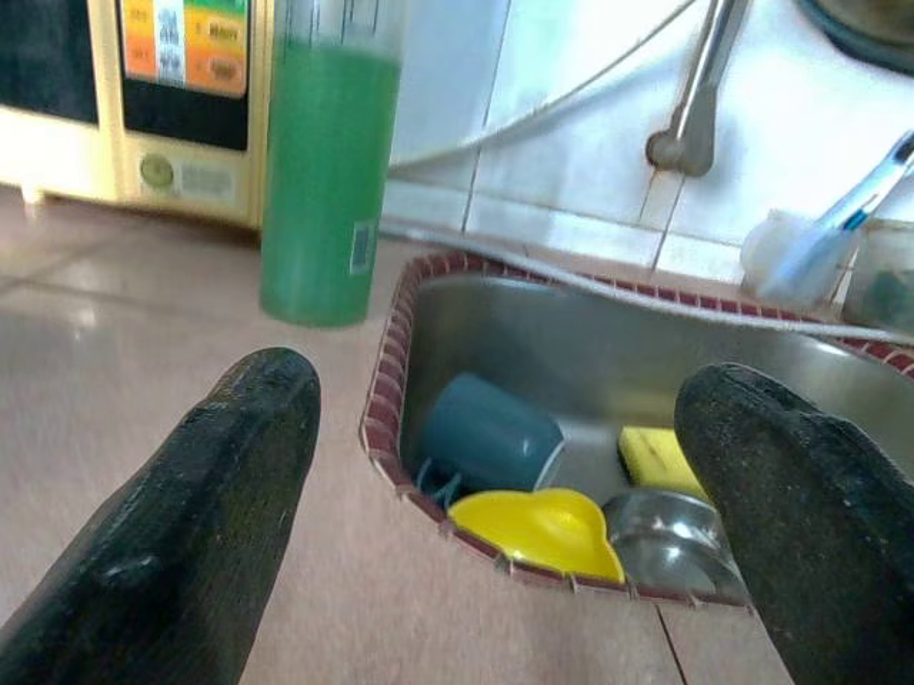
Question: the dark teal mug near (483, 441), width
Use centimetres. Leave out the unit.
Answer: 9.7

